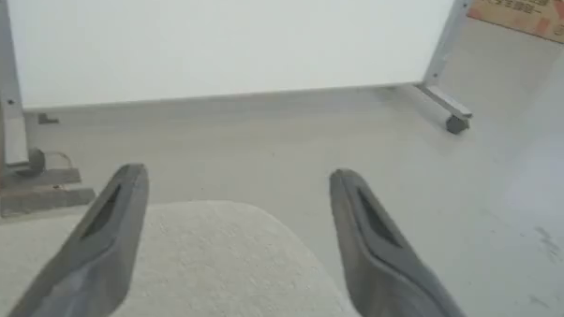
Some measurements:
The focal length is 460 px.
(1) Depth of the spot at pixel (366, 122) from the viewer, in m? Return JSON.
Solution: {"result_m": 1.297}
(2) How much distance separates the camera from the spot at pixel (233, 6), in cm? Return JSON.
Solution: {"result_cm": 99.9}
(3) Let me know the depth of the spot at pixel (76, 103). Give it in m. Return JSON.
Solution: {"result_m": 0.979}
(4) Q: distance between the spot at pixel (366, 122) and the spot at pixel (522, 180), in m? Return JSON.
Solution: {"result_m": 0.393}
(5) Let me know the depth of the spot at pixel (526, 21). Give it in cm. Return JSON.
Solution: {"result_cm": 211.6}
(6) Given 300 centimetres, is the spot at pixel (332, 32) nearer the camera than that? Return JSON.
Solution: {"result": true}
